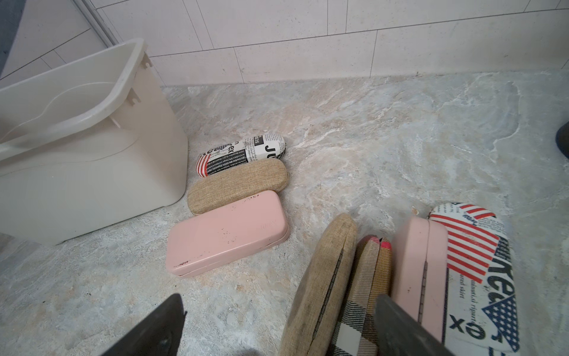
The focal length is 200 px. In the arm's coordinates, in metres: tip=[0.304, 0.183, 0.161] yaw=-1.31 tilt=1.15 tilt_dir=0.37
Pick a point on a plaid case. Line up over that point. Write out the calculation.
Plaid case: pixel (354, 338)
Going straight down, the gripper lands at: (301, 328)
Error right in the image ≈ 0.041 m
Error up in the image ≈ -0.007 m
Image right, in the arm's axes = (cos(yaw), sin(yaw)) = (cos(-1.31), sin(-1.31)) = (0.258, -0.966)
Image up, in the arm's axes = (-sin(yaw), cos(yaw)) = (0.966, 0.258)
Move = error right * image right + error up * image up = 0.041 * (0.258, -0.966) + (-0.007) * (0.966, 0.258) = (0.004, -0.041) m
New position = tip + move = (0.304, 0.183) + (0.004, -0.041) = (0.308, 0.142) m
Length of the move = sqrt(0.004^2 + (-0.041)^2) = 0.041 m
Lined up to begin with (within 0.02 m)? 0.041 >= 0.02, so no
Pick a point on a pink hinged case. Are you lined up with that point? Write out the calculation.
Pink hinged case: pixel (246, 226)
Going straight down, the gripper lands at: (301, 328)
Error right in the image ≈ -0.068 m
Error up in the image ≈ 0.107 m
Image right, in the arm's axes = (cos(yaw), sin(yaw)) = (cos(-1.31), sin(-1.31)) = (0.258, -0.966)
Image up, in the arm's axes = (-sin(yaw), cos(yaw)) = (0.966, 0.258)
Move = error right * image right + error up * image up = -0.068 * (0.258, -0.966) + 0.107 * (0.966, 0.258) = (0.086, 0.093) m
New position = tip + move = (0.304, 0.183) + (0.086, 0.093) = (0.390, 0.276) m
Length of the move = sqrt(0.086^2 + 0.093^2) = 0.127 m
Lined up (within 0.02 m)? 0.127 >= 0.02, so no
